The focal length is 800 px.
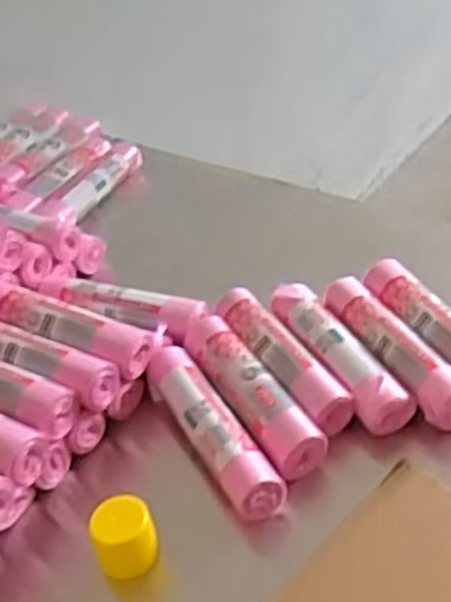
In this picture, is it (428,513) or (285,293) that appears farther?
(285,293)

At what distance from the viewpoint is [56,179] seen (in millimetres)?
696

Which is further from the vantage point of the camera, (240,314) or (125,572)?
(240,314)

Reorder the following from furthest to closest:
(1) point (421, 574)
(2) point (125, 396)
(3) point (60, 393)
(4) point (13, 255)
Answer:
1. (4) point (13, 255)
2. (2) point (125, 396)
3. (3) point (60, 393)
4. (1) point (421, 574)

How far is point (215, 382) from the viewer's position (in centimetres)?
47.6

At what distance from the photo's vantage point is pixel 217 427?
17.22 inches

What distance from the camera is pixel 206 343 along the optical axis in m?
0.497

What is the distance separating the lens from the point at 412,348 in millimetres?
463

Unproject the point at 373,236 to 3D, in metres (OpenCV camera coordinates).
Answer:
(0.112, -0.049, 0.599)

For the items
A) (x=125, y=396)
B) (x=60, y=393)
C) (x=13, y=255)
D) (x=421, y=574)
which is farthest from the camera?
(x=13, y=255)

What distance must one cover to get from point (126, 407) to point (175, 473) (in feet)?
0.186

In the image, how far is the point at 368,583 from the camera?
0.384 metres

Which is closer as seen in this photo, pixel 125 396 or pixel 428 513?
pixel 428 513

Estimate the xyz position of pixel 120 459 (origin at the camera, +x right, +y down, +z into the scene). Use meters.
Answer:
(-0.064, 0.097, 0.499)

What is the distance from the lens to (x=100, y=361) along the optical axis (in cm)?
46.8

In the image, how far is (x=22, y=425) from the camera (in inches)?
17.04

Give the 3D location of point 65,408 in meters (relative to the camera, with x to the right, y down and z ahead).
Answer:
(-0.087, 0.059, 0.445)

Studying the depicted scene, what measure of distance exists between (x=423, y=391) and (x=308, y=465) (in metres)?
0.077

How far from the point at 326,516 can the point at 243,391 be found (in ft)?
0.270

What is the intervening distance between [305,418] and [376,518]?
0.063 meters

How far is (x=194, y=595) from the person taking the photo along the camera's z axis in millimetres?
481

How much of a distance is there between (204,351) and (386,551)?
0.163 m

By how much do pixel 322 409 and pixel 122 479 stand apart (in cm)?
13.6
